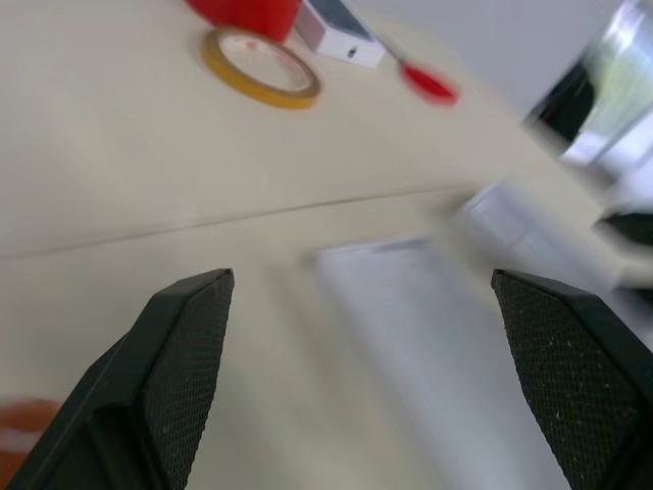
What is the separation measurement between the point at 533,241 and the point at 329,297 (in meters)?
0.233

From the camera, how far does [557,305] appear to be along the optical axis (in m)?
0.075

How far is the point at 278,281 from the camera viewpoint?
0.211 m

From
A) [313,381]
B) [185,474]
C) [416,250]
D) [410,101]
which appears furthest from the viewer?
[410,101]

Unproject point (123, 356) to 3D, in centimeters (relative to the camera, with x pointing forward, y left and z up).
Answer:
(6.1, 3.1, -1.7)

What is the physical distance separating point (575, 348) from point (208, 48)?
33.2 centimetres

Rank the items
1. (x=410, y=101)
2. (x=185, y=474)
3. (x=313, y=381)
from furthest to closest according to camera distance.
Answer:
1. (x=410, y=101)
2. (x=313, y=381)
3. (x=185, y=474)

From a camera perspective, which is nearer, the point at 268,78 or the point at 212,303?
the point at 212,303

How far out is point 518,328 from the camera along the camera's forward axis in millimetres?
90

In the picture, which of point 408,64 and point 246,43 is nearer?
point 246,43

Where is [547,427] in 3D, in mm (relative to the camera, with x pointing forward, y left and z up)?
(77, -43, -35)

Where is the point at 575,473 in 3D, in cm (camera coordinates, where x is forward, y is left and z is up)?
(6.8, -4.3, -3.9)

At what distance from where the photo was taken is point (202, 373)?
78mm

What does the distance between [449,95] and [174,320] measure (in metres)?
0.586

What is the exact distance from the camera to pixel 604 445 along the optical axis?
0.062m

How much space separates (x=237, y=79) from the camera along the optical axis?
1.021 ft

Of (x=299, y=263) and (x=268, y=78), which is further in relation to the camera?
(x=268, y=78)

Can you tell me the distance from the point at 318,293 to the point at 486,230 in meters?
0.201

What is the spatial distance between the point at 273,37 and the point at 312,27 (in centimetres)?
6.2

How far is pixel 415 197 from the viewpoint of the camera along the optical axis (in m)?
0.338

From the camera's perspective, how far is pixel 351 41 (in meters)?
0.456

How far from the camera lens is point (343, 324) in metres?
0.213

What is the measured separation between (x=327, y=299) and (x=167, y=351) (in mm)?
158
